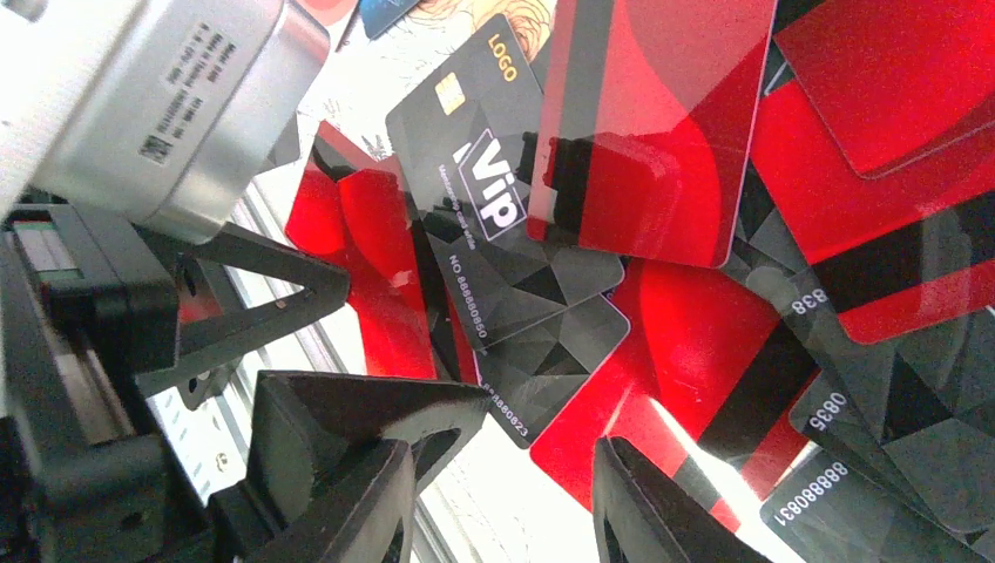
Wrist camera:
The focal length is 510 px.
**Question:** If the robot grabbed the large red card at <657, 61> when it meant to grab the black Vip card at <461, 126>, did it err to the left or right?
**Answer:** Right.

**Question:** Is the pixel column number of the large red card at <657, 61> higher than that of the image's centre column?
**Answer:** Yes.

